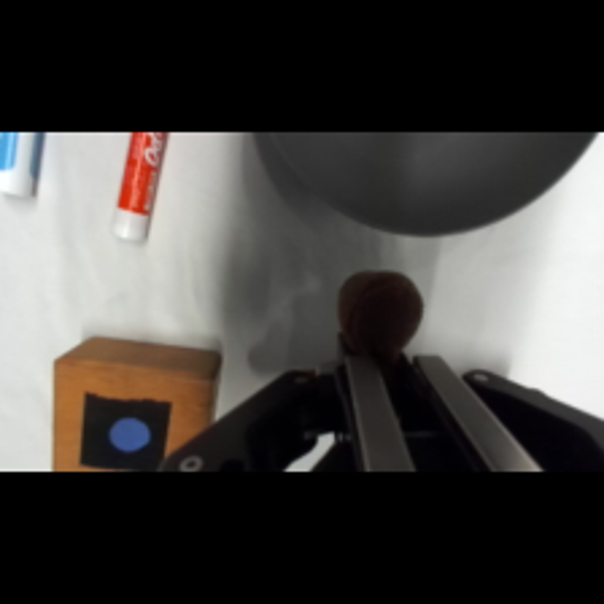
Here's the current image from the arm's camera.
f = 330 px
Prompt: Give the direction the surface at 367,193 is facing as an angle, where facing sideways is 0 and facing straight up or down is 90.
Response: 36°.

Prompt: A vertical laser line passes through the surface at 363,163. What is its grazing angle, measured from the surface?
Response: 61°.

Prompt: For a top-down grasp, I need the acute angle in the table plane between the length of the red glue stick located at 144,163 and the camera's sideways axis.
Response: 74°.

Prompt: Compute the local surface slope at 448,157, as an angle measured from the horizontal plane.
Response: 36°.

